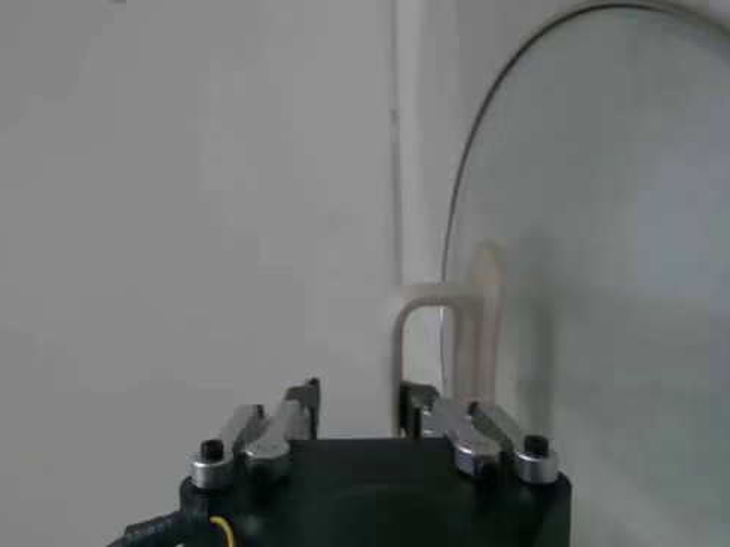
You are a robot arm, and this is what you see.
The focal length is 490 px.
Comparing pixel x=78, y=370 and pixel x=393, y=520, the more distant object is pixel x=78, y=370.
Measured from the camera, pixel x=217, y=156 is fifty-three centimetres away.
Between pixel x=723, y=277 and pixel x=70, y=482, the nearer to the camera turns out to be pixel x=723, y=277.
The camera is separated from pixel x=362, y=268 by fifty-six centimetres.
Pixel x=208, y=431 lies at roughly fifty-six centimetres from the camera.
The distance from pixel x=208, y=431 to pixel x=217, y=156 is thirty-two centimetres.
